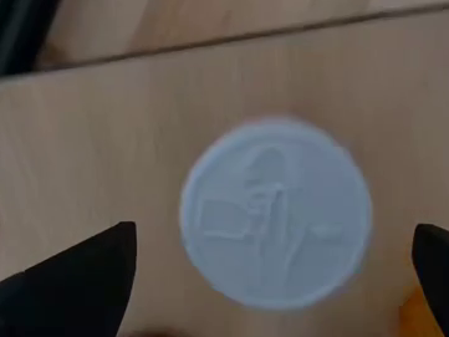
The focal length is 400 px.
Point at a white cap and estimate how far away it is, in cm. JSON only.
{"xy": [275, 200], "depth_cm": 7.9}
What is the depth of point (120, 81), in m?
0.15
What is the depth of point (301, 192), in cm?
7.9
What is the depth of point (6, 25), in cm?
18.1
